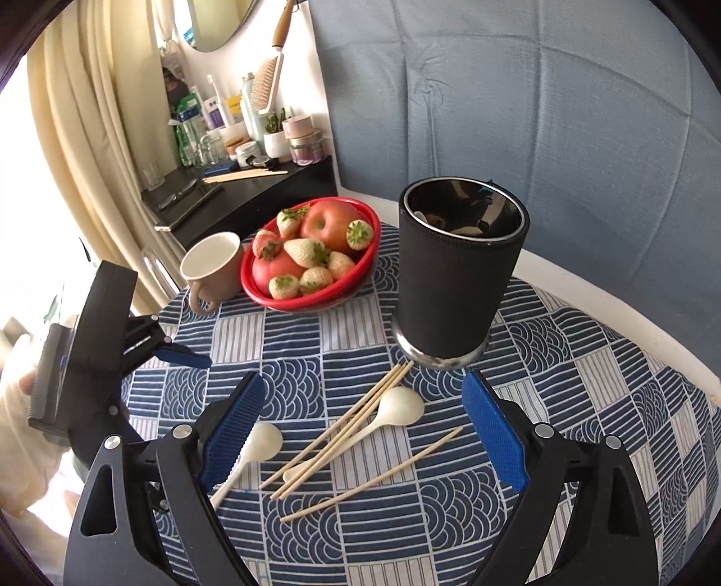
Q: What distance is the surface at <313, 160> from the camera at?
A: 501 millimetres
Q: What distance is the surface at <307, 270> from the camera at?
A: 282 millimetres
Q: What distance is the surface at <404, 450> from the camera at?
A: 227 millimetres
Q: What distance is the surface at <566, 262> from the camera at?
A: 333 millimetres
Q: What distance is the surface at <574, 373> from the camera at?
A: 245 millimetres
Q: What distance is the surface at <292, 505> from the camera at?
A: 197 millimetres
